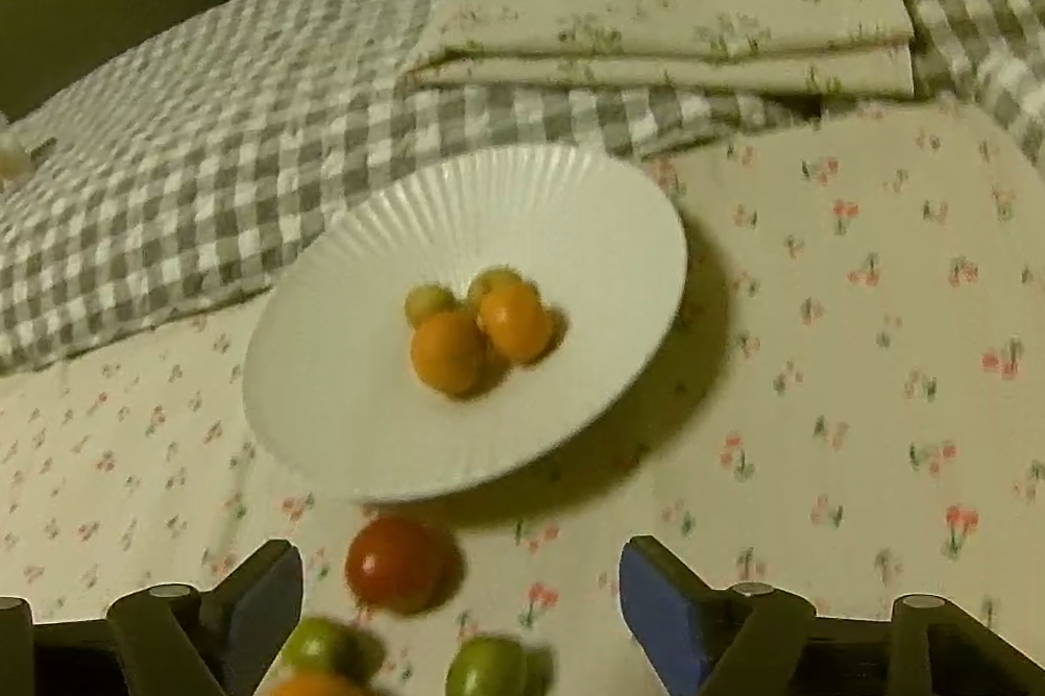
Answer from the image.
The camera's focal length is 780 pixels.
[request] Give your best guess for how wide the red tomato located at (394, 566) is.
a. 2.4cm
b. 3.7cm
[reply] b.
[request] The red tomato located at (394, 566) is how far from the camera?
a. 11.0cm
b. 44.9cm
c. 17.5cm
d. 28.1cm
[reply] d.
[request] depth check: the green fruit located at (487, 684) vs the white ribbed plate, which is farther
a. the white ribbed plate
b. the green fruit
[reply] a.
